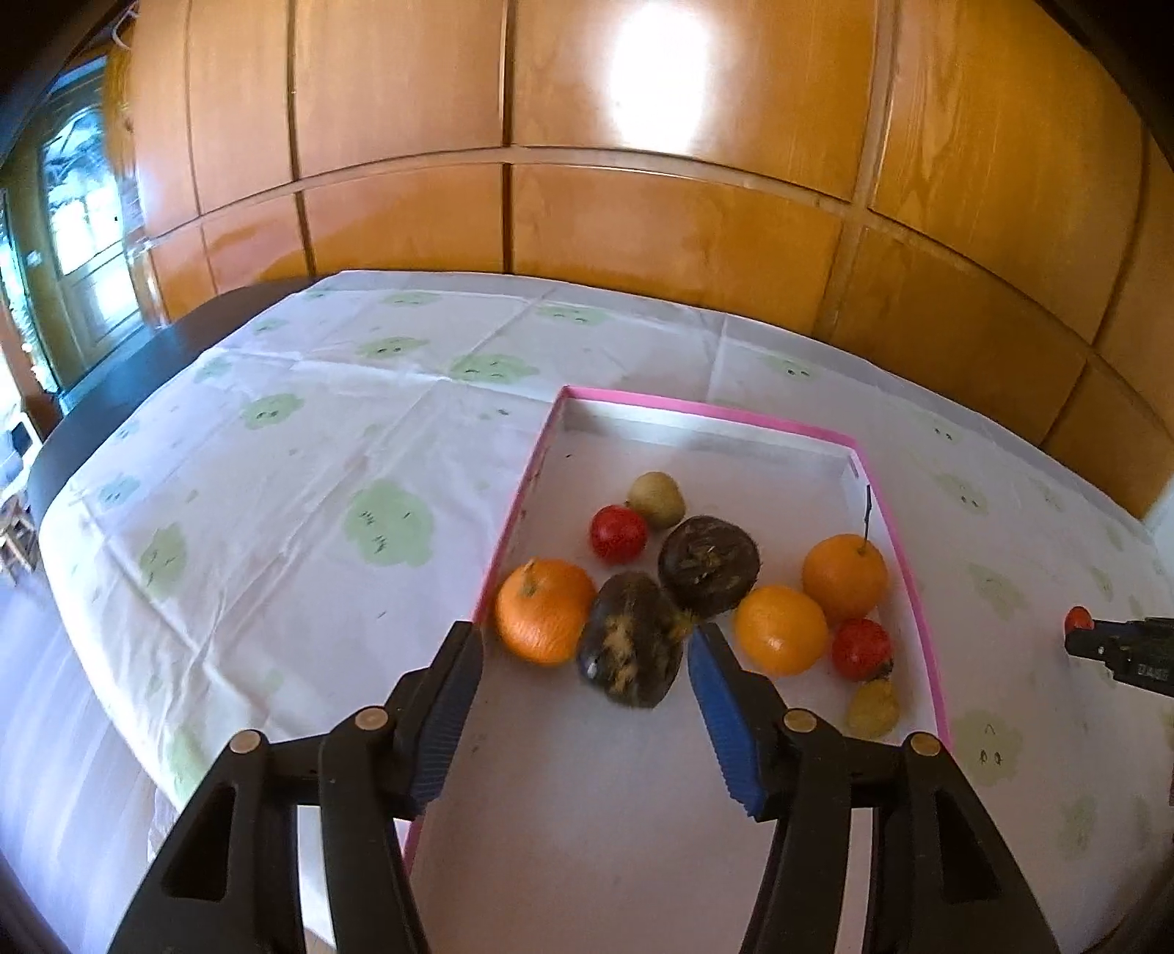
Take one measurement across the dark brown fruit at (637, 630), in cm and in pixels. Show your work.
Physical span ≈ 4.3 cm
Endpoints: (612, 701), (656, 581)
Span in the image = √((656 - 612)² + (701 - 581)²) = 128 px
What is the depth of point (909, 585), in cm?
16.9
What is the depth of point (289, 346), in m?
0.36
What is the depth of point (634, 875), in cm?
11.4
